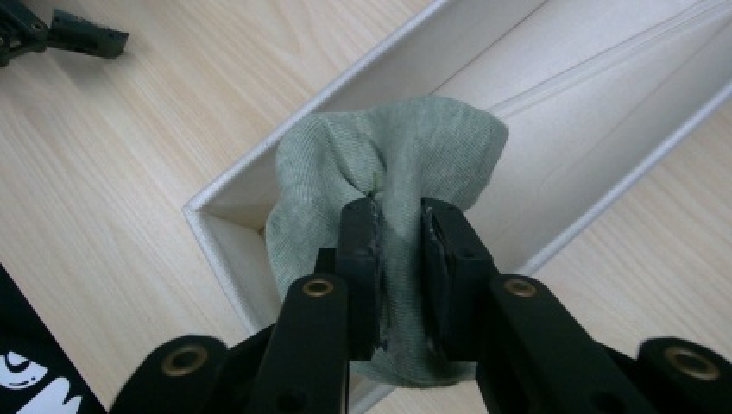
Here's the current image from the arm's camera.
Operator: I want to know how far the point at 87,269 is from the grey-green cloth located at 389,164. Give it in centimetres.
Robot: roughly 23.2 centimeters
Operator: which is nearer, the point at 520,319 or the point at 477,131
Robot: the point at 520,319
Operator: 20 centimeters — is the grey-green cloth located at 389,164 closer than that to the camera?
Robot: yes
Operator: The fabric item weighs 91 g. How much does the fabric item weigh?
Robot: The fabric item weighs 91 g.
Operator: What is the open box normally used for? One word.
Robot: Storage
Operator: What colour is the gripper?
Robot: The gripper is black.
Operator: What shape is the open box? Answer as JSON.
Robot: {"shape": "rectangular"}
Operator: What's the length of the vector from the point at 660,250 to the point at 520,319? Give it in centimetres.
Robot: roughly 24.0 centimeters
